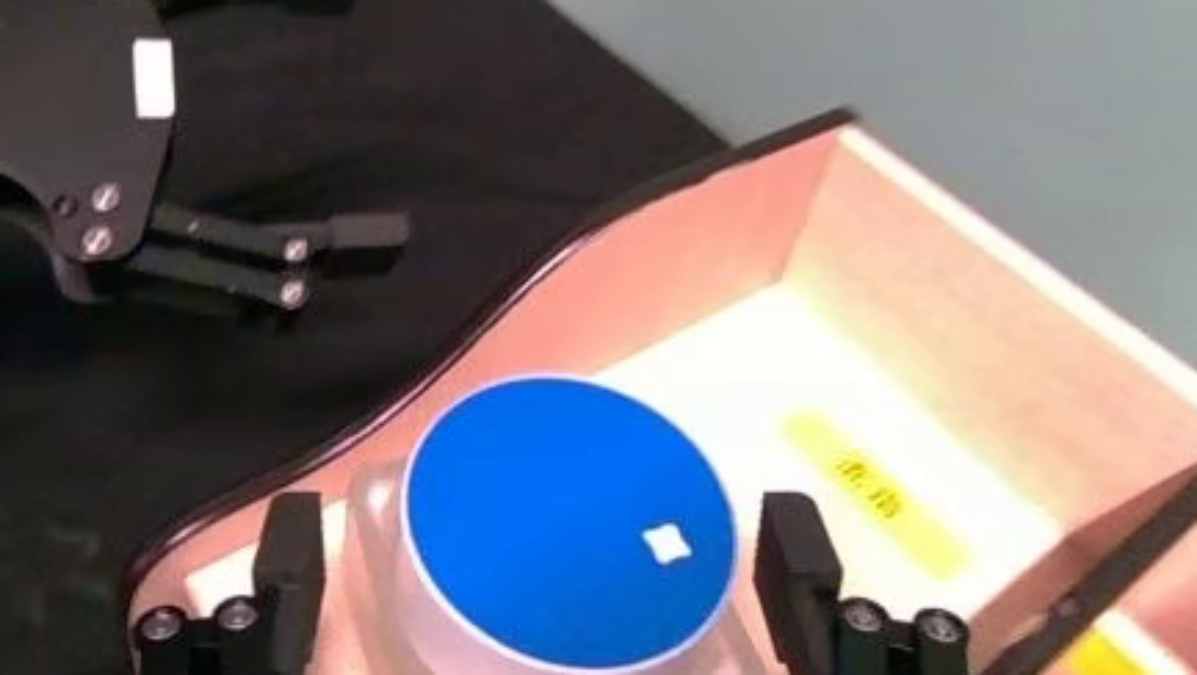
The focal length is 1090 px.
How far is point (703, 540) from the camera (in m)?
0.151
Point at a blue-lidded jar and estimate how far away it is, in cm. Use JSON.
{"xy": [568, 526], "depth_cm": 15.2}
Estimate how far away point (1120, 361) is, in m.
0.223
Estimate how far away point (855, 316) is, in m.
0.280
